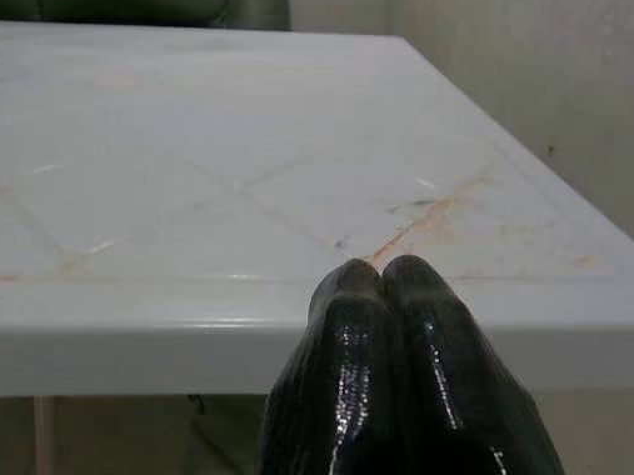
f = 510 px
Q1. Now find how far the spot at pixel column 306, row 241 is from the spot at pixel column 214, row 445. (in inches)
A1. About 31.9 inches, straight-line.

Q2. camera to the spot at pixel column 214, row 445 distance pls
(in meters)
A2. 0.950 meters.

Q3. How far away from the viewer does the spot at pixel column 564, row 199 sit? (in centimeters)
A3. I'd say 32.5 centimeters.

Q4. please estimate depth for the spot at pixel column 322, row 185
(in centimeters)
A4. I'd say 31.9 centimeters.

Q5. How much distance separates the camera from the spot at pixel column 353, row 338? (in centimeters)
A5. Its depth is about 6.7 centimeters.

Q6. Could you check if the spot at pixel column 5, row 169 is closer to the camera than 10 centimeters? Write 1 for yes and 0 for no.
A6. 0

